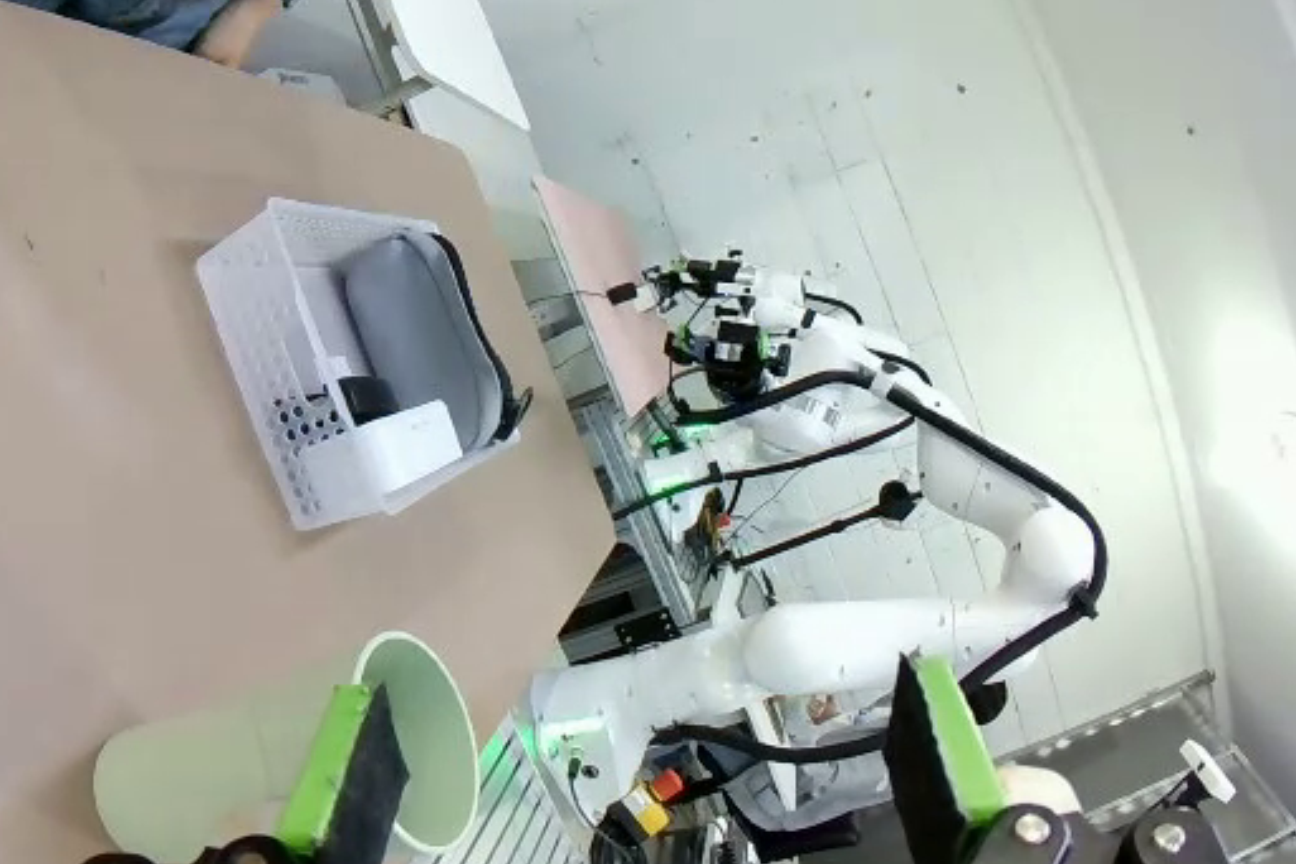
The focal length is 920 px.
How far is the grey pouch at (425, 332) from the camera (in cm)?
75.9
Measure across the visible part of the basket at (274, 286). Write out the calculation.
True span ≈ 21.6 cm
Opposite edges: (299, 202), (409, 503)
Span in pixels = sqrt((409 - 299)^2 + (503 - 202)^2) = 320 px
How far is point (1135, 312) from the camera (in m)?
2.865
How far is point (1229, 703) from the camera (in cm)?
296.8
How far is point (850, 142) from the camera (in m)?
3.097
